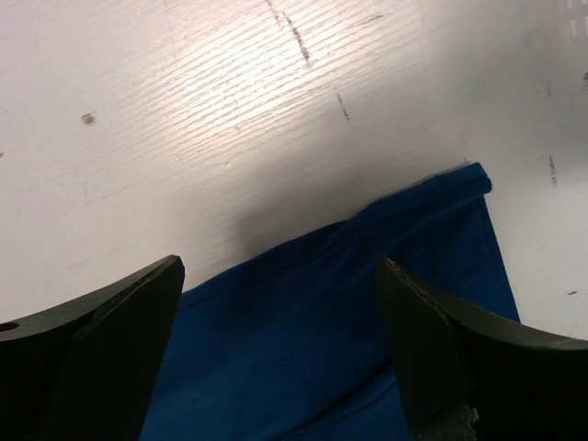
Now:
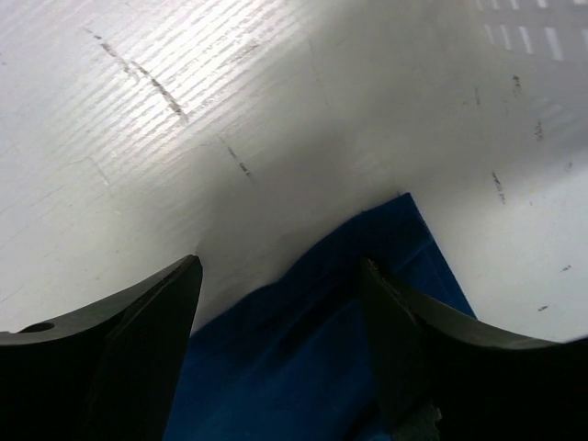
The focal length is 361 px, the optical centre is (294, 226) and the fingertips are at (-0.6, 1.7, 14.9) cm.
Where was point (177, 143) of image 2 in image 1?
[299, 83]
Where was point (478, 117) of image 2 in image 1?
[546, 106]
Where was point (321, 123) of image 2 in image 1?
[415, 87]
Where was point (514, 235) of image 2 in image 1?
[558, 218]
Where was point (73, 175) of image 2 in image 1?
[210, 94]
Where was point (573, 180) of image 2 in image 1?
out of view
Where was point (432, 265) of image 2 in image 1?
[480, 229]
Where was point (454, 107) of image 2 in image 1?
[527, 94]
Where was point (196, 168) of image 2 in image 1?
[307, 106]
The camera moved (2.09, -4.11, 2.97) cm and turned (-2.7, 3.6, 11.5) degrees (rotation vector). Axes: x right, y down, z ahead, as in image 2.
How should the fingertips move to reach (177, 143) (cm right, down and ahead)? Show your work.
Same point in image 1: (299, 83)
Lens distortion: small
Without the rotation = (299, 83) rotated by (2.7, -3.6, -11.5) degrees = (245, 67)
Parallax in y = 67 - 143 = -76 px
Pixels from centre = 67 - 226 = -159 px
Depth = (focal length * move down - pixels from centre * move ahead) / parallax = (361 * (-4.11) - (-159) * 2.97) / (-76) = (-1483.71 - (-472.23)) / (-76) = -1011.48 / (-76) = 13.3 cm
Right of the camera = (x - centre x) * depth / focal length = (177 - 294) * 13.3 / 361 = -4.3 cm
Down from the camera = (y - centre y) * depth / focal length = (143 - 226) * 13.3 / 361 = -3.1 cm
Offset = (right, down, depth) - fingertips = (-4.3, -3.1, 13.3) - (-0.6, 1.7, 14.9) = (-3.7, -4.8, -1.6) cm
Is that point where the fingertips would close? no
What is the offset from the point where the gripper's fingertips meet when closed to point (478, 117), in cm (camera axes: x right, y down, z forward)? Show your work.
Same point in image 1: (546, 106)
Lens distortion: small
Without the rotation = (546, 106) rotated by (2.7, -3.6, -11.5) degrees = (489, 47)
Parallax in y = 47 - 117 = -70 px
Pixels from centre = 47 - 226 = -179 px
Depth = (focal length * move down - pixels from centre * move ahead) / parallax = (361 * (-4.11) - (-179) * 2.97) / (-70) = (-1483.71 - (-531.63)) / (-70) = -952.08 / (-70) = 13.6 cm
Right of the camera = (x - centre x) * depth / focal length = (478 - 294) * 13.6 / 361 = 6.9 cm
Down from the camera = (y - centre y) * depth / focal length = (117 - 226) * 13.6 / 361 = -4.1 cm
Offset = (right, down, depth) - fingertips = (6.9, -4.1, 13.6) - (-0.6, 1.7, 14.9) = (7.5, -5.8, -1.3) cm
Is that point where the fingertips would close? no
